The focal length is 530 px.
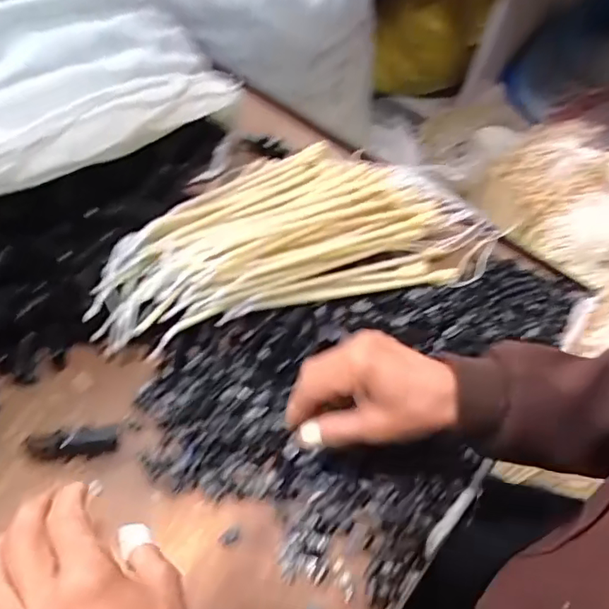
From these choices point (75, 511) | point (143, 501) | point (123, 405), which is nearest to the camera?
point (75, 511)

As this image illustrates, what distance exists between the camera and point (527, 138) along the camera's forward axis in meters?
1.219

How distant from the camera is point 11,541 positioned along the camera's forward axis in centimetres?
26.9

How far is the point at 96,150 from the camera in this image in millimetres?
439

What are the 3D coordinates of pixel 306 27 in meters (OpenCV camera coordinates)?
(0.005, -0.529, 1.007)

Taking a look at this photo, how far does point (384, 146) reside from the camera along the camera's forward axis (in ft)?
3.582

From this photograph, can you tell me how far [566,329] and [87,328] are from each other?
43.2 centimetres

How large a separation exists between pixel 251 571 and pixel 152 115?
0.373 m

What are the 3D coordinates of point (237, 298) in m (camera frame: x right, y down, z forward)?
(-0.058, -0.005, 0.451)

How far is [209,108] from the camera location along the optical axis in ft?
1.636

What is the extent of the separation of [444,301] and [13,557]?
378 mm

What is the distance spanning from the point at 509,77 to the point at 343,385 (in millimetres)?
1421

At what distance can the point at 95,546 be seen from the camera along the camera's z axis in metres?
0.257

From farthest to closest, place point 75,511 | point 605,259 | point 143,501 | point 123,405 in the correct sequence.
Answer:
1. point 605,259
2. point 123,405
3. point 143,501
4. point 75,511

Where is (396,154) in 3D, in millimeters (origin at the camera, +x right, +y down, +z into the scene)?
(196, -320, 1124)

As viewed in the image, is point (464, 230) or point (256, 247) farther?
point (464, 230)

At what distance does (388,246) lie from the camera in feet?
1.663

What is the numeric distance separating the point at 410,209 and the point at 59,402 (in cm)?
36.6

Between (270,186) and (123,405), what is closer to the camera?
(123,405)

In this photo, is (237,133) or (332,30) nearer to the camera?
(237,133)

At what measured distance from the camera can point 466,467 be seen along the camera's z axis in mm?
414

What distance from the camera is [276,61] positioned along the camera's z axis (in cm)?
86.4

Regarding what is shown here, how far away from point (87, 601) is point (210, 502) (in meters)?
0.151
